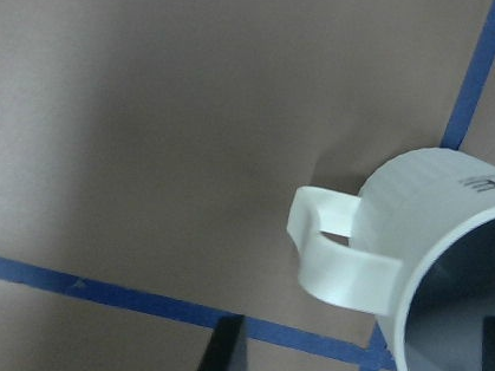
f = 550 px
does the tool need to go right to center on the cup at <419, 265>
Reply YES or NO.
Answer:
YES.
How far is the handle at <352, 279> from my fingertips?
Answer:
The handle at <352, 279> is 0.018 meters away.
